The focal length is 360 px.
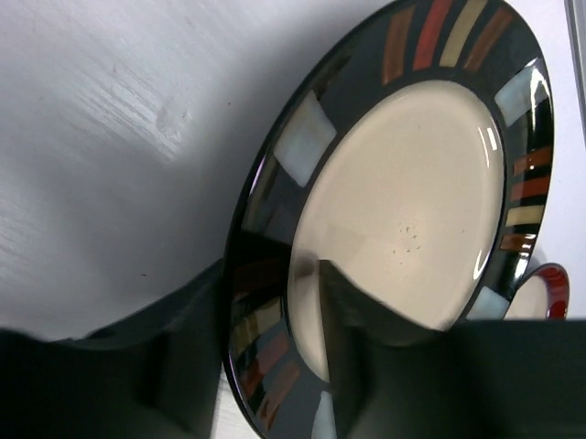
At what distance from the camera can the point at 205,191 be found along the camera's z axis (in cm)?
13.6

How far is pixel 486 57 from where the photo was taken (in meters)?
0.158

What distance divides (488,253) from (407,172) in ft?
0.327

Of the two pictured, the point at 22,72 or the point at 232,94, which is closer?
the point at 22,72

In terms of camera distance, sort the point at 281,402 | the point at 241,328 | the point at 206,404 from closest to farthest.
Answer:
the point at 206,404 < the point at 241,328 < the point at 281,402

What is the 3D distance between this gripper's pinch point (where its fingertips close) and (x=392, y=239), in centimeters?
6.4

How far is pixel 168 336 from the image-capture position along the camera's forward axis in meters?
0.070

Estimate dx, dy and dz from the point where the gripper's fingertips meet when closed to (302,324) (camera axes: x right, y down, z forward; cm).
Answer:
(1.1, 2.5, 0.1)

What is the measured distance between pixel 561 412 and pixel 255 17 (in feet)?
0.455

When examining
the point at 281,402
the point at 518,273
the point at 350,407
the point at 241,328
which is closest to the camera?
the point at 350,407

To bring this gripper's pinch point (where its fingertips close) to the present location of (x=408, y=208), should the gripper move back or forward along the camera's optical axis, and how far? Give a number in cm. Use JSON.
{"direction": "forward", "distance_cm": 2.8}

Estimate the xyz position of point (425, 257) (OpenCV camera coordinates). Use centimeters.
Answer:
(7.5, 1.8, 19.7)

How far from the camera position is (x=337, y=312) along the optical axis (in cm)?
9.0

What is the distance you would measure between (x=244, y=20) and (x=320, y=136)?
0.166ft

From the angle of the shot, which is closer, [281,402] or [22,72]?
[22,72]

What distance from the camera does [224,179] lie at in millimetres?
139

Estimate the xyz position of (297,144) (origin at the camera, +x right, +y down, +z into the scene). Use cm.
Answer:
(0.3, -2.6, 11.7)

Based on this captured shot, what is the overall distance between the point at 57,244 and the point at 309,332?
101 mm

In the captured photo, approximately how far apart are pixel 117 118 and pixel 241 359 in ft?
0.299

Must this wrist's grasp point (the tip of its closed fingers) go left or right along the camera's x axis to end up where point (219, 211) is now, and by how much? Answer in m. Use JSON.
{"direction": "left", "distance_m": 0.022}

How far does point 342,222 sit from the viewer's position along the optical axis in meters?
0.153

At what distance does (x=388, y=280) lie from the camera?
0.608 feet

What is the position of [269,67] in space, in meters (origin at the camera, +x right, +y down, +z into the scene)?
(-0.008, -0.061, 0.136)

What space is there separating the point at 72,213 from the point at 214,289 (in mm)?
52

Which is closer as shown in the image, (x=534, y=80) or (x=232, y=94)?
(x=232, y=94)

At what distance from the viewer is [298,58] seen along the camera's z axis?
5.61 inches

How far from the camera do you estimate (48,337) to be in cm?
11.9
